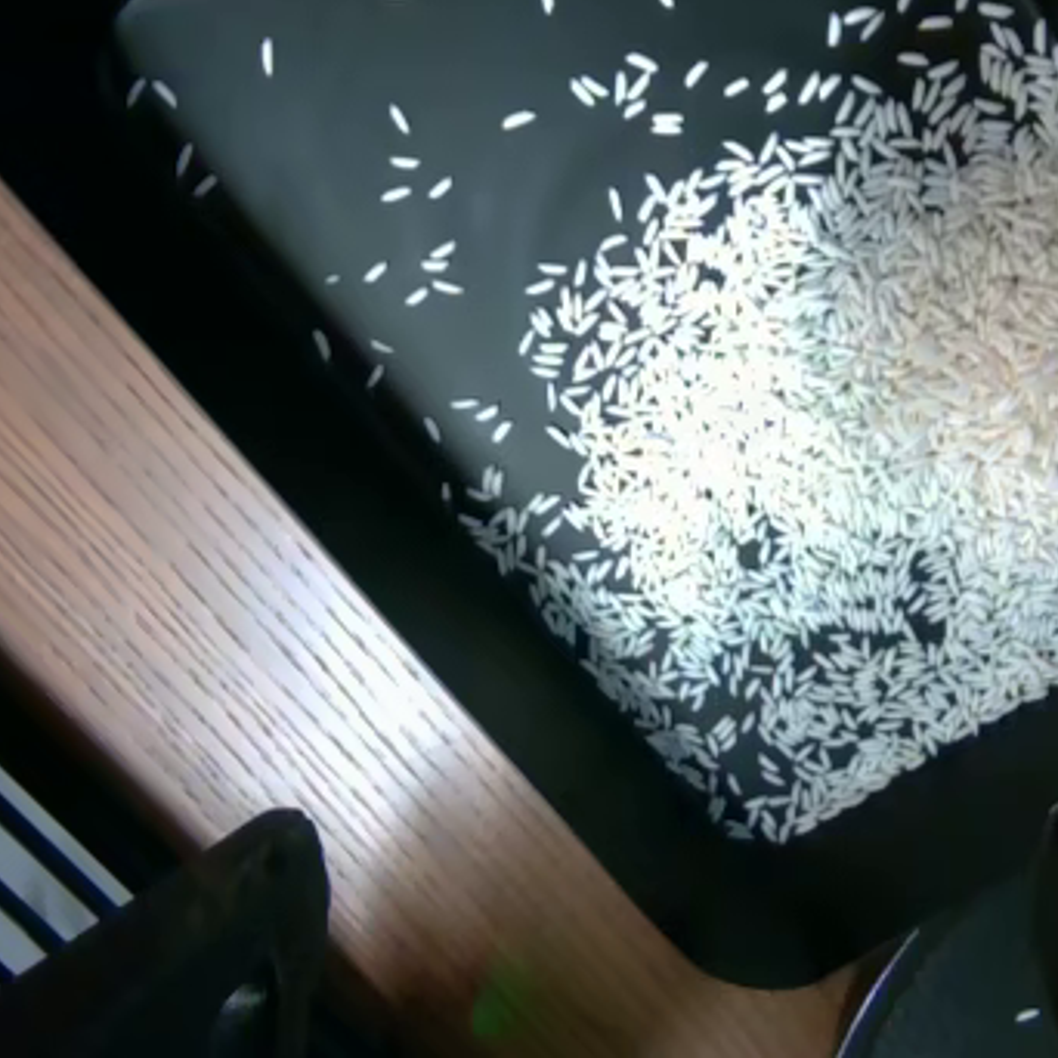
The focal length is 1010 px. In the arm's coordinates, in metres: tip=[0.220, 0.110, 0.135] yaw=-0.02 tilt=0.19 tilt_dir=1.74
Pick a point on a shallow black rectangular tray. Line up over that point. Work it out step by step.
Shallow black rectangular tray: pixel (771, 907)
Where the gripper would land: (694, 484)
Offset right in the image ≈ 0.021 m
Offset up in the image ≈ -0.104 m
Image right, in the arm's axes = (cos(yaw), sin(yaw)) = (cos(-0.02), sin(-0.02)) = (1.000, -0.020)
Image up, in the arm's axes = (-sin(yaw), cos(yaw)) = (0.020, 1.000)
Move = offset right · image right + offset up · image up = 0.021 · (1.000, -0.020) + (-0.104) · (0.020, 1.000) = (0.019, -0.104) m
New position = tip + move = (0.220, 0.110) + (0.019, -0.104) = (0.239, 0.006) m
Distance to move = √(0.019² + (-0.104)²) = 0.106 m
Lined up to begin with (within 0.02 m)? 0.106 ≥ 0.02, so no
